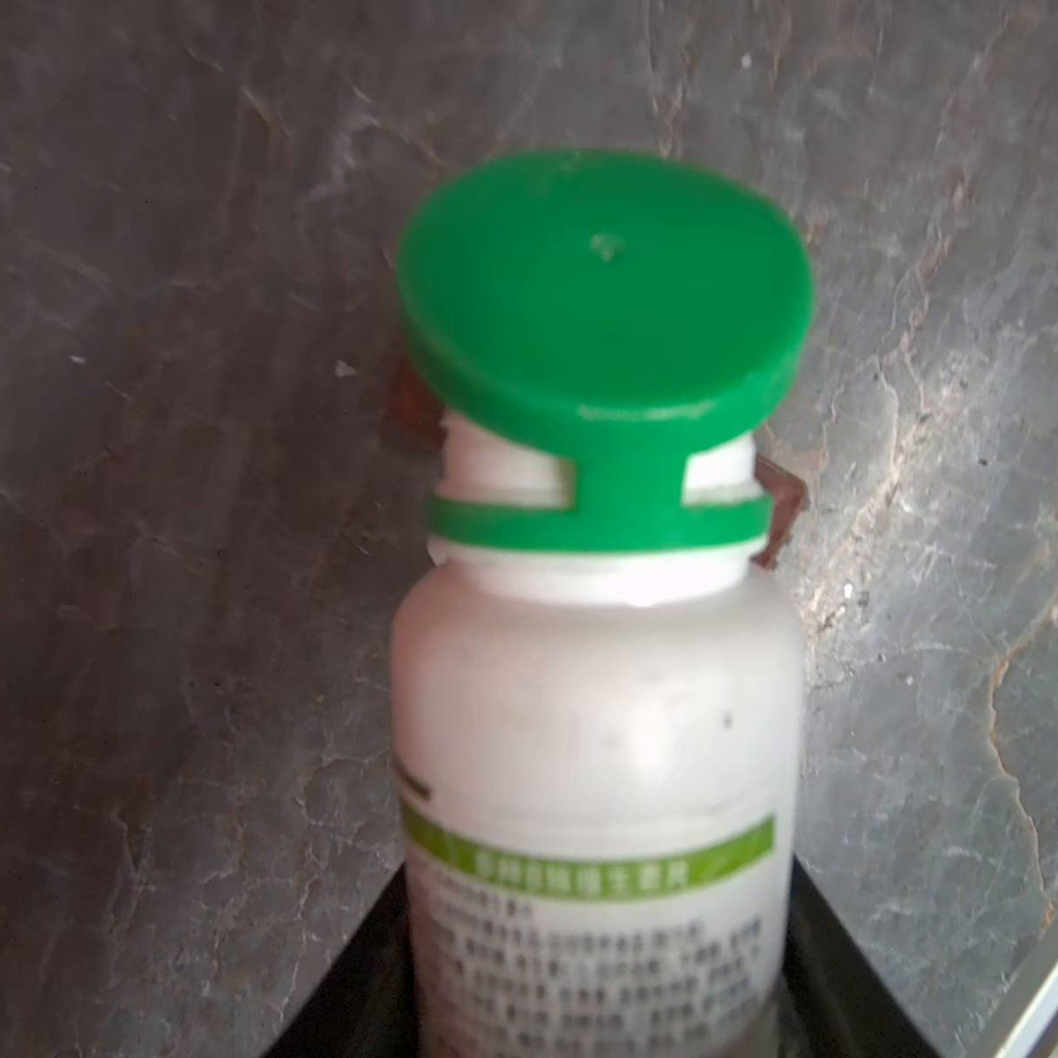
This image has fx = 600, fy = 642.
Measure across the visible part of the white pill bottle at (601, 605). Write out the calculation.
True span: about 4.2 cm
Edges: (404, 602), (793, 608)
Span in pixels = sqrt((793 - 404)^2 + (608 - 602)^2) = 389 px
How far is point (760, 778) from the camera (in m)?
0.059
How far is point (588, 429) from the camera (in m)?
0.050
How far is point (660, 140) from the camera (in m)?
0.177
